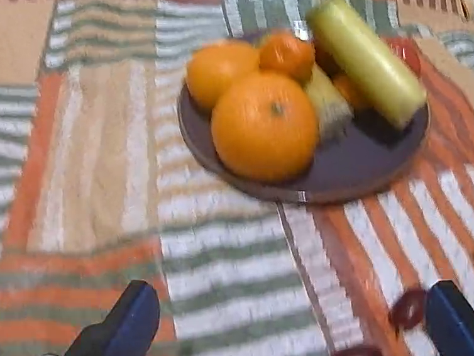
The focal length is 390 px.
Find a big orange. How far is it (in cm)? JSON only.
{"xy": [266, 129], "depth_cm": 21.2}
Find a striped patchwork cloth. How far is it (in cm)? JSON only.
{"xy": [46, 180], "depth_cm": 23.7}
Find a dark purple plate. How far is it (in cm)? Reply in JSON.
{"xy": [353, 166], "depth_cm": 26.1}
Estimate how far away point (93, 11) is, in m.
0.327
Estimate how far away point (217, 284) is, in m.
0.200
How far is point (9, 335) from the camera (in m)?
0.157
